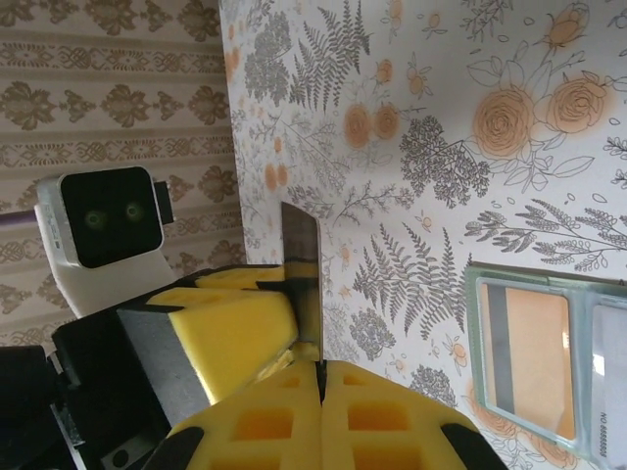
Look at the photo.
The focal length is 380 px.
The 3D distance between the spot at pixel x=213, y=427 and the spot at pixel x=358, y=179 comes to 317 mm.
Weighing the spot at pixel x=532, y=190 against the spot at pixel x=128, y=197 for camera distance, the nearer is the spot at pixel x=128, y=197.
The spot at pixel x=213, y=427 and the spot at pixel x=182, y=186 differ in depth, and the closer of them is the spot at pixel x=213, y=427.
